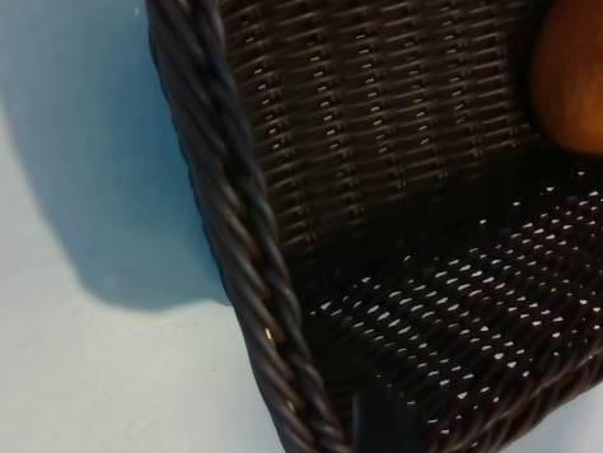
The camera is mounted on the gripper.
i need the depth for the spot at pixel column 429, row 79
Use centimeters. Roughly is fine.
roughly 25 centimeters
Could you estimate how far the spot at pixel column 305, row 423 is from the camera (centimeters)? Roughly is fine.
roughly 17 centimeters
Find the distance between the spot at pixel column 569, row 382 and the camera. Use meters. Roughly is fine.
roughly 0.21 meters
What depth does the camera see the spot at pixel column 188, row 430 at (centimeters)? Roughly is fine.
roughly 24 centimeters
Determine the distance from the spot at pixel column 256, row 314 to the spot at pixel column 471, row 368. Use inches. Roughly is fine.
roughly 3 inches
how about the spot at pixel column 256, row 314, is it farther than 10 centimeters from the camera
yep
